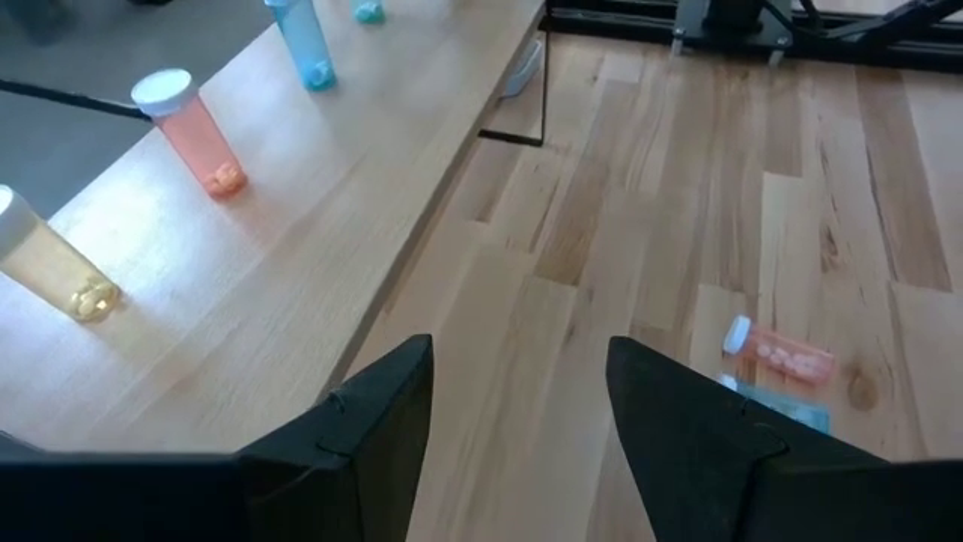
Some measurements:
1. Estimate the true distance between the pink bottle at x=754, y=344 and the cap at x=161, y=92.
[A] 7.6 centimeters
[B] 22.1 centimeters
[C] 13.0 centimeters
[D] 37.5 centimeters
D
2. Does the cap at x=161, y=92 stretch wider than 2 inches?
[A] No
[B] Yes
A
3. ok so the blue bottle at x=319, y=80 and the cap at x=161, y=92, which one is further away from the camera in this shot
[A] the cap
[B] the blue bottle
B
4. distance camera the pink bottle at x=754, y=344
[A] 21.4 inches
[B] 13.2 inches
B
